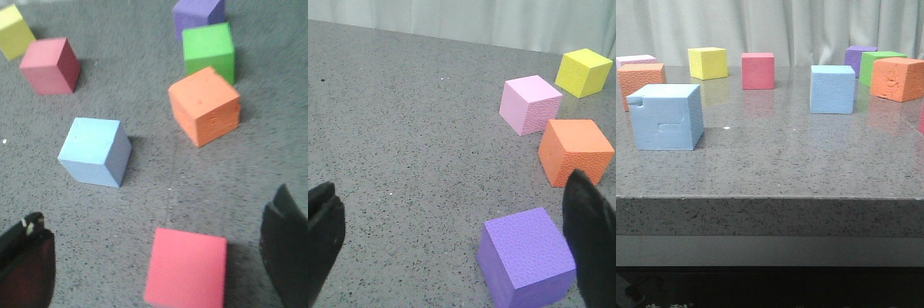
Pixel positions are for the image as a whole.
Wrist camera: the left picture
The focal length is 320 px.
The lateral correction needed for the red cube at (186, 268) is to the right.
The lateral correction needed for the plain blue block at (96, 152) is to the left.
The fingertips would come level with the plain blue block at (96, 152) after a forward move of 9 in.
